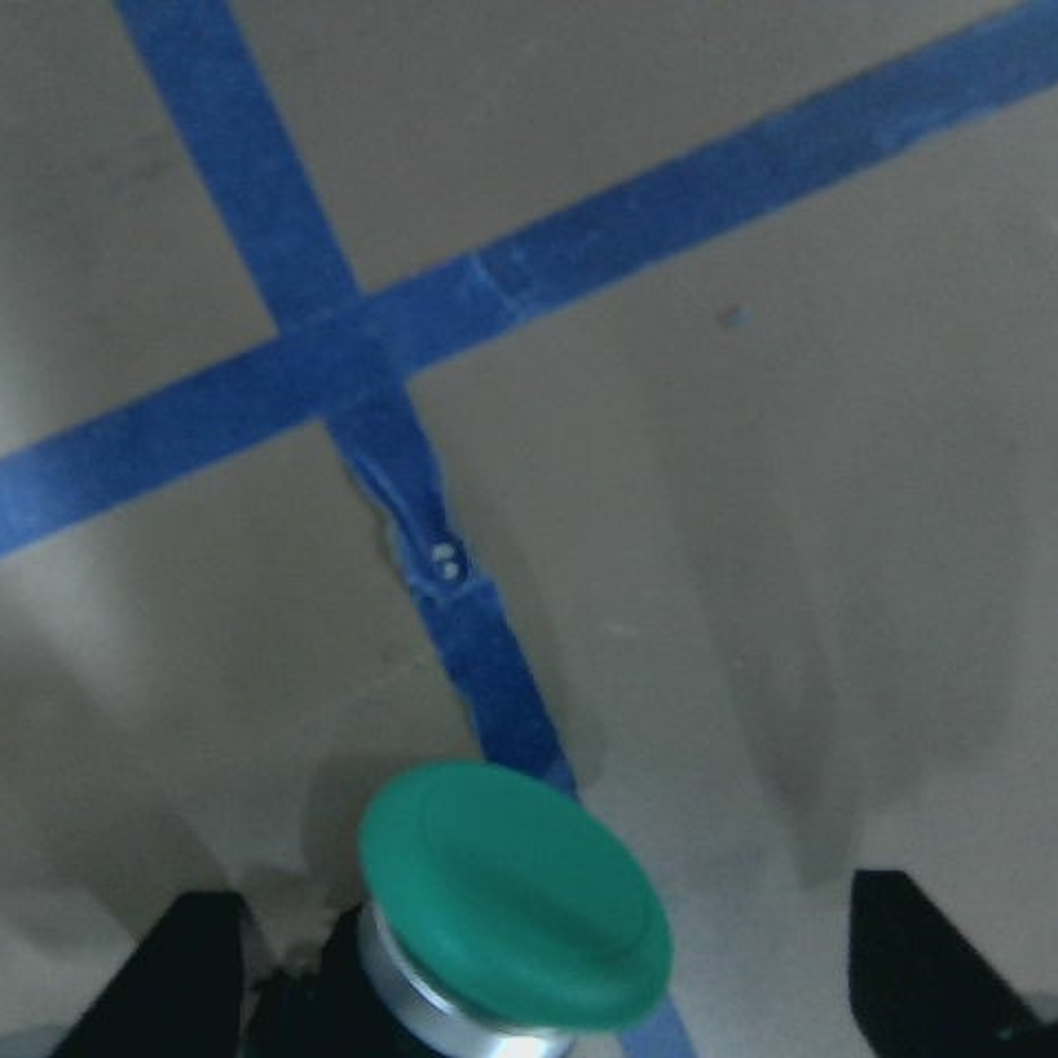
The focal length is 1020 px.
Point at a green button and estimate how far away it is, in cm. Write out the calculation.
Position in the image: (501, 887)
Endpoints: (397, 781), (635, 1020)
Apparent size = sqrt((635 - 397)**2 + (1020 - 781)**2) = 337 px
Real size ~ 3.7 cm
Depth = focal length * real size / apparent size = 1020 * 3.7 / 337 = 11.2 cm
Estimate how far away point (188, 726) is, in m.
0.127
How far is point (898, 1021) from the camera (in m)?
0.129
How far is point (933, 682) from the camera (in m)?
0.144
